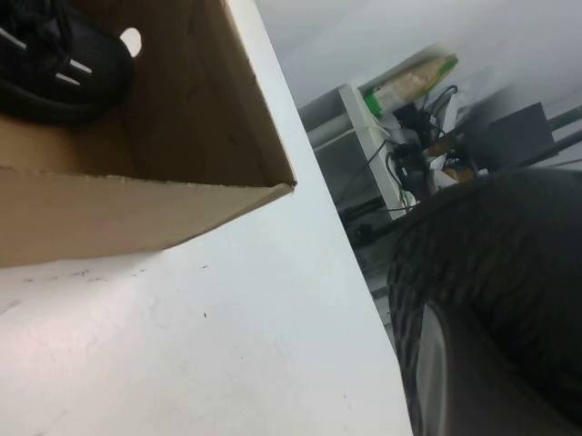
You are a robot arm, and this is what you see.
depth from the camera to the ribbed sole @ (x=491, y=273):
119 mm
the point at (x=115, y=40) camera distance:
379 mm
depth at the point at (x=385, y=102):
1317 mm
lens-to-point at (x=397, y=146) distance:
1338 mm
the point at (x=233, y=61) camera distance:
381 mm
